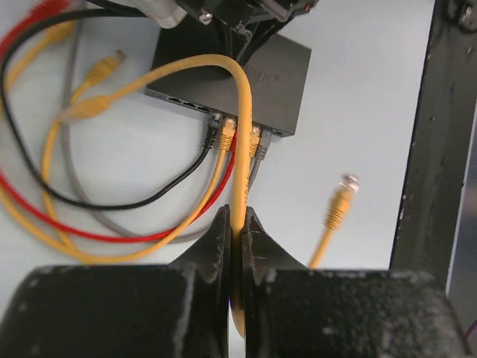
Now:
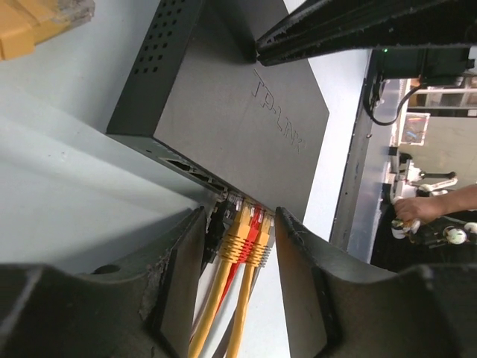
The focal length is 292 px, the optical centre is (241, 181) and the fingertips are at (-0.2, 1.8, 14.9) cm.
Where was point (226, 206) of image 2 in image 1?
[211, 118]
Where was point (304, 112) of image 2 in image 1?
[270, 59]
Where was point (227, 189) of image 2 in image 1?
[211, 110]
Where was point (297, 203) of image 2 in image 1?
[281, 117]
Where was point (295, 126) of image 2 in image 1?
[259, 67]
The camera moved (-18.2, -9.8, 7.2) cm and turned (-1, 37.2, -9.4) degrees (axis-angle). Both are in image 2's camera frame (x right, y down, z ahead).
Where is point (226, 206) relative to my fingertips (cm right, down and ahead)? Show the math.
In image 1: (211, 118)
Lens distortion: small
Corrected for the turn = (211, 118) rotated by (1, -37.2, 9.4) degrees = (-13, 65)
Disparity in x = -13 - 226 = -239 px
Pixels from centre = -13 - 241 = -254 px
Depth = (focal length * move right - pixels from centre * move ahead) / disparity = (292 * (-18.2) - (-254) * 7.2) / (-239) = (-5314.4 - (-1828.8)) / (-239) = -3485.6 / (-239) = 14.6 cm
Right of the camera = (x - centre x) * depth / focal length = (226 - 241) * 14.6 / 292 = -0.8 cm
Down from the camera = (y - centre y) * depth / focal length = (206 - 181) * 14.6 / 292 = 1.2 cm
From the fingertips = (right, down, depth) - fingertips = (-0.8, 1.2, 14.6) - (-0.2, 1.8, 14.9) = (-0.6, -0.6, -0.3) cm
Would the fingertips close on that exact spot? yes
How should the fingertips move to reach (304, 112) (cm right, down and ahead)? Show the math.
In image 1: (270, 59)
Lens distortion: small
Corrected for the turn = (270, 59) rotated by (1, -37.2, 9.4) degrees = (88, 25)
Disparity in x = 88 - 304 = -216 px
Pixels from centre = 88 - 241 = -153 px
Depth = (focal length * move right - pixels from centre * move ahead) / disparity = (292 * (-18.2) - (-153) * 7.2) / (-216) = (-5314.4 - (-1101.6)) / (-216) = -4212.8 / (-216) = 19.5 cm
Right of the camera = (x - centre x) * depth / focal length = (304 - 241) * 19.5 / 292 = 4.2 cm
Down from the camera = (y - centre y) * depth / focal length = (112 - 181) * 19.5 / 292 = -4.6 cm
From the fingertips = (right, down, depth) - fingertips = (4.2, -4.6, 19.5) - (-0.2, 1.8, 14.9) = (4.4, -6.4, 4.6) cm
Would the fingertips close on that exact spot? no
